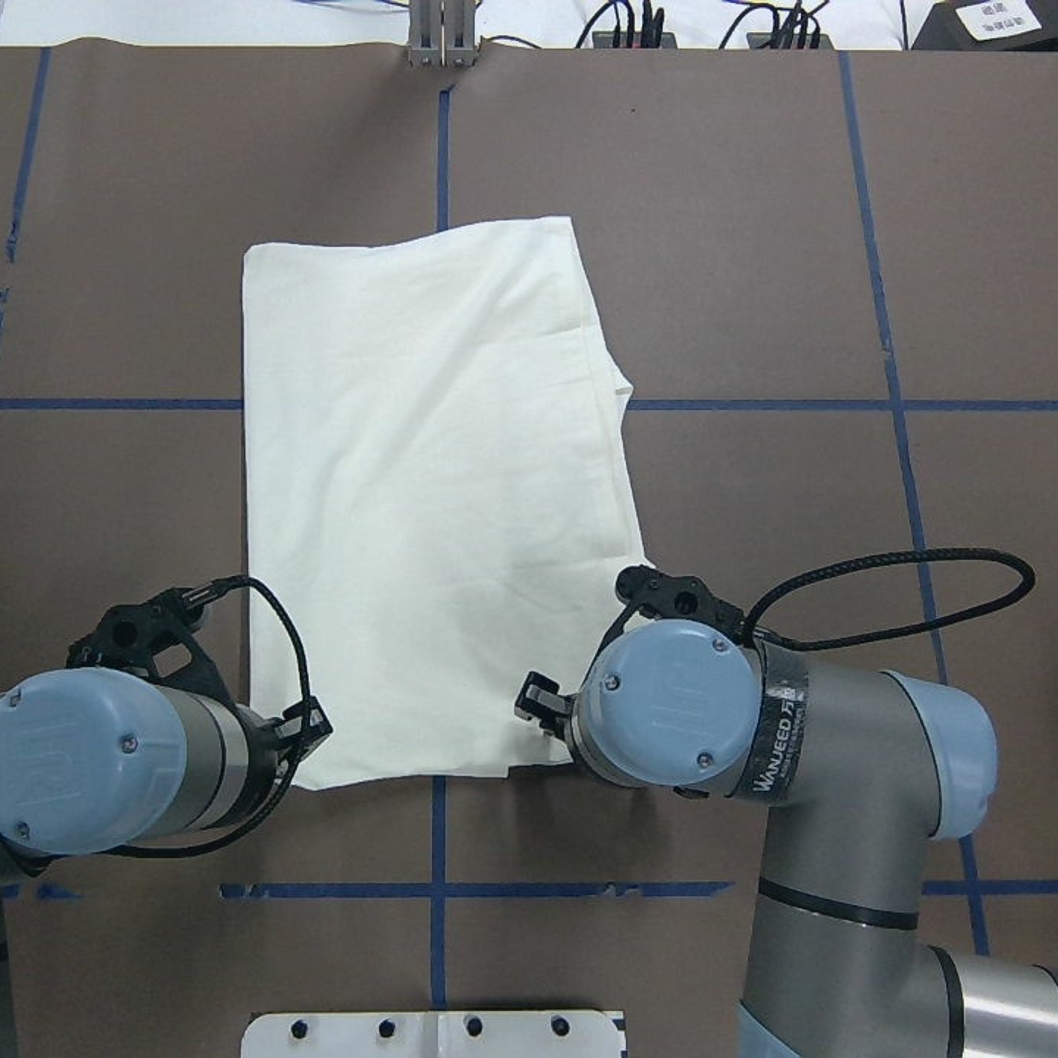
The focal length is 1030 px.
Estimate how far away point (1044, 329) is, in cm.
93.3
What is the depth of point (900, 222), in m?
0.977
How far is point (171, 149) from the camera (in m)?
0.991
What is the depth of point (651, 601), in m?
0.646
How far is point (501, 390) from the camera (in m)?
0.897
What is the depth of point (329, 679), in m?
0.794
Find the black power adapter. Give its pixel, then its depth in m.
(942, 25), 1.128 m
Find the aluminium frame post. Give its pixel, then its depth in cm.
(441, 34), 99.3 cm
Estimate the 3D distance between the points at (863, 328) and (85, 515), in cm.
70.3
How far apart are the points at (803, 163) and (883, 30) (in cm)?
34.5
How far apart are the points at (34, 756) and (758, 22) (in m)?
1.147
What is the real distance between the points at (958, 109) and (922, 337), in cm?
26.8
